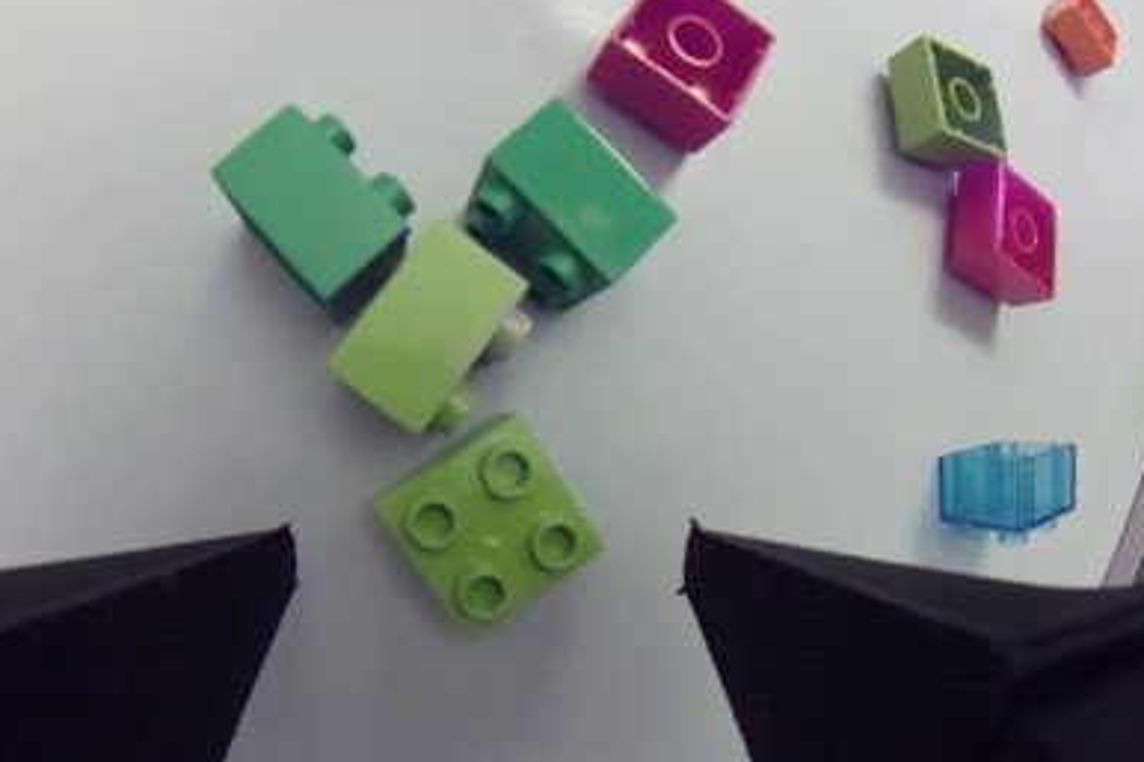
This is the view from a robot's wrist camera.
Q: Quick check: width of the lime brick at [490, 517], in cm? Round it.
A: 3 centimeters
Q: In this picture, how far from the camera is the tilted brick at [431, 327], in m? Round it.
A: 0.11 meters
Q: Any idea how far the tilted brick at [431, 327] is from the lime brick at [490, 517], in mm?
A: 37 millimeters
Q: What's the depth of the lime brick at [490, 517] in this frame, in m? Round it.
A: 0.12 meters
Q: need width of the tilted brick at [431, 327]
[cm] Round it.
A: 2 centimeters
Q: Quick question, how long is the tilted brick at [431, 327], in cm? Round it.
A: 3 centimeters
